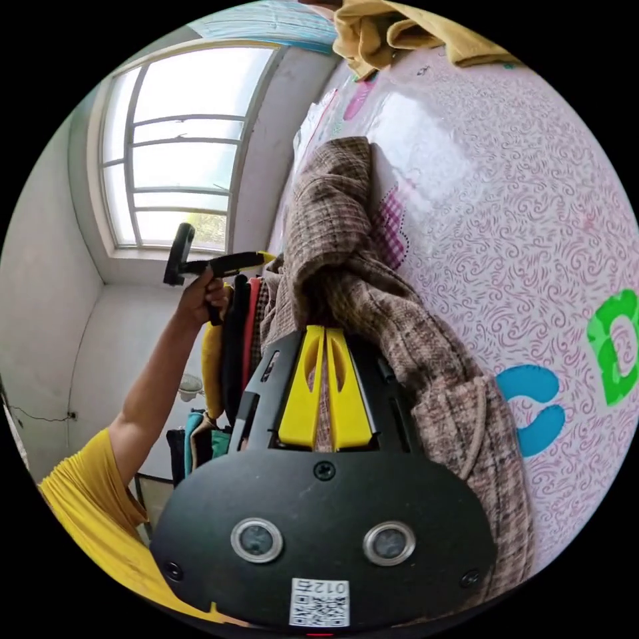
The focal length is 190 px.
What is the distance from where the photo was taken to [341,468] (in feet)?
0.14

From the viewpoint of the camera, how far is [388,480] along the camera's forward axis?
4.0 cm

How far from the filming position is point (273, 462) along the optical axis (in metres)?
0.04

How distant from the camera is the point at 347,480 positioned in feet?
0.14

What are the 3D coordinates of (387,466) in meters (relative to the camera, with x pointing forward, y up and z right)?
(0.044, -0.041, 0.020)

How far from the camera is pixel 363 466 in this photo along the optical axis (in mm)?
44

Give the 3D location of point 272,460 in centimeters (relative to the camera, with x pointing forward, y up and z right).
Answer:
(4.6, -4.0, -1.4)

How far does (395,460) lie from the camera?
0.148 feet

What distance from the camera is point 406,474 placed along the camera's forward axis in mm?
41

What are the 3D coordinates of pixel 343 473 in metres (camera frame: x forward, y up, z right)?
(0.043, -0.042, 0.007)

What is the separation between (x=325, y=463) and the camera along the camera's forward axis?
0.151 ft

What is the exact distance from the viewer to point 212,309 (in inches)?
12.71
